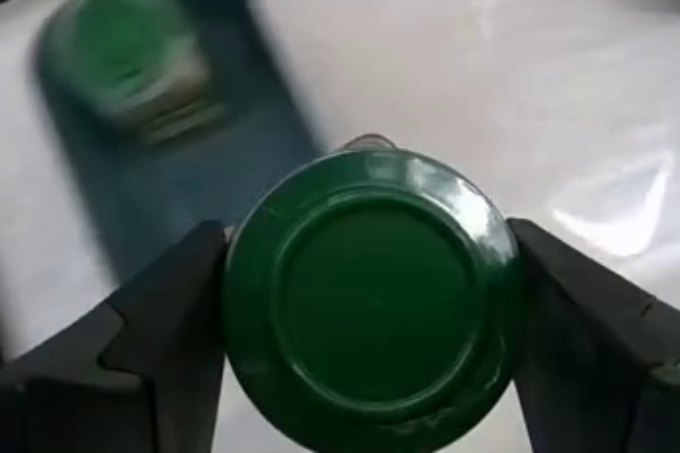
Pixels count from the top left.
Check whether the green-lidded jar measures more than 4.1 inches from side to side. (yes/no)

no

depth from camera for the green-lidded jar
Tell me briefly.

Looks like 3 inches.

